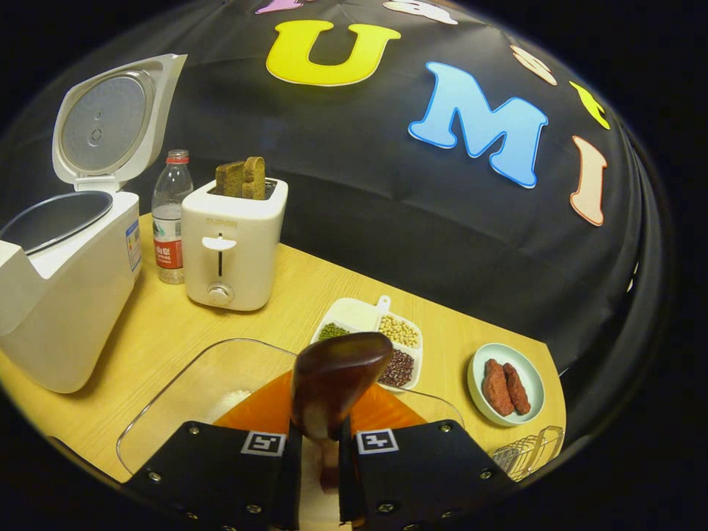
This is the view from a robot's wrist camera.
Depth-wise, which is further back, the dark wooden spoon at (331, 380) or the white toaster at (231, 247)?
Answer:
the white toaster
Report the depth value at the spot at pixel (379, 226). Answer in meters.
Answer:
0.529 m
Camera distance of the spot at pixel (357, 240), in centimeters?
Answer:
54.9 cm
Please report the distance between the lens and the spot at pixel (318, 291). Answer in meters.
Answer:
0.388 m
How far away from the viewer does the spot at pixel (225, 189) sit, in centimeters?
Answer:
23.8 cm
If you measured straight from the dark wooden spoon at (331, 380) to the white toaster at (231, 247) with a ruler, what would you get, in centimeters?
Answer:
19.8 cm
